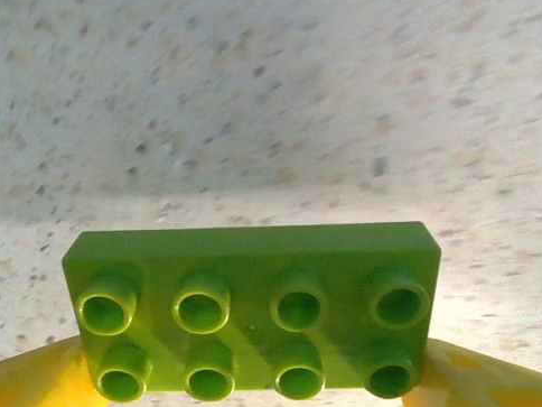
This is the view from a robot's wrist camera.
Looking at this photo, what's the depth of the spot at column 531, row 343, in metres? Roughly 0.144 m from the viewpoint.
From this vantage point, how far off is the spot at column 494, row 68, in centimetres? 11.5 cm, roughly.
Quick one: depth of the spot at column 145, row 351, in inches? About 3.3 in from the camera.
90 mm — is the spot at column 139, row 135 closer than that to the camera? No
